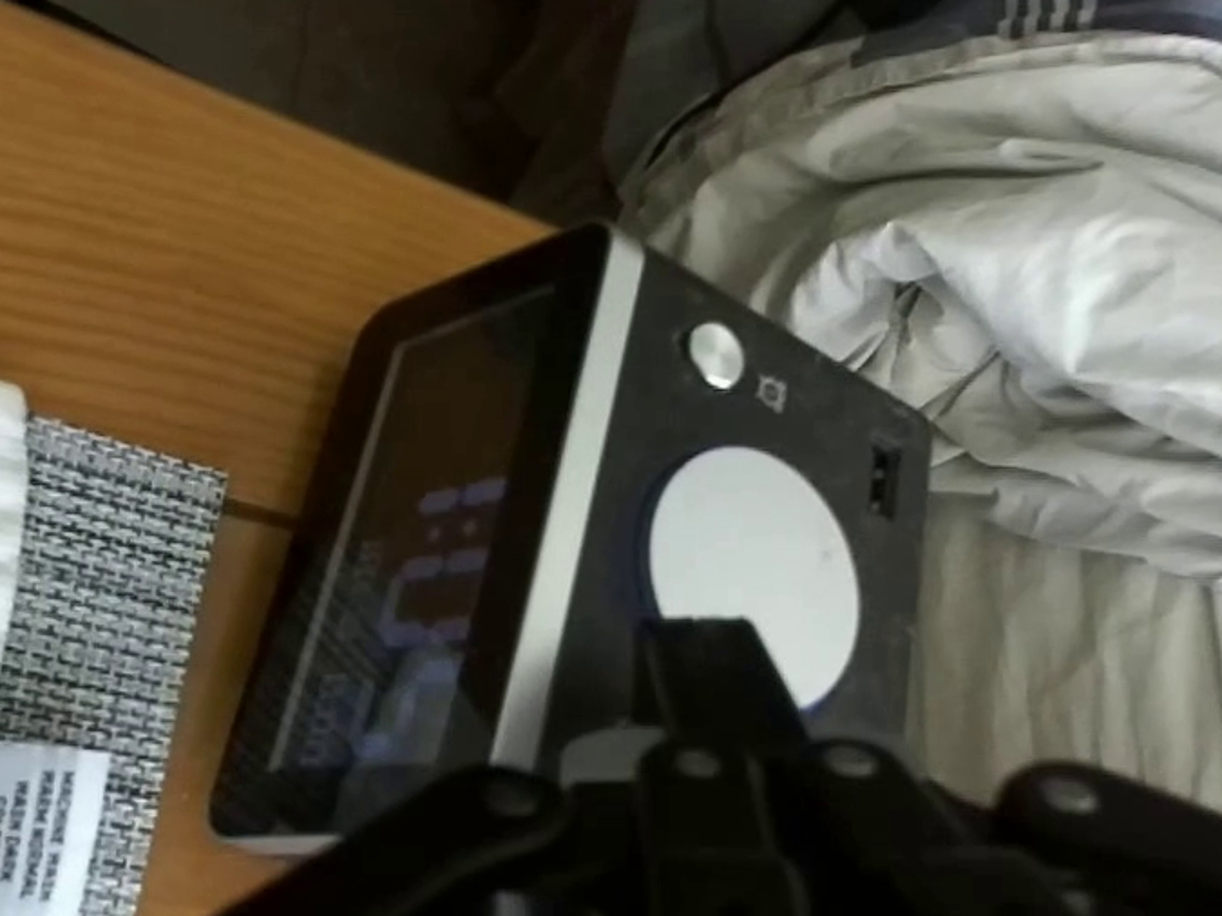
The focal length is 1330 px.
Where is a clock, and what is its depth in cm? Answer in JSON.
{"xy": [609, 462], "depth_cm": 18.6}
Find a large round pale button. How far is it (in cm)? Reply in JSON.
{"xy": [746, 543], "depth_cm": 19.1}
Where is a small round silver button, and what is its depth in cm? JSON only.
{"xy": [714, 348], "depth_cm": 19.9}
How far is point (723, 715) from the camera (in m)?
0.142
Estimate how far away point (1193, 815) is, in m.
0.119
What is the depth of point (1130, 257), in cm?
43.4
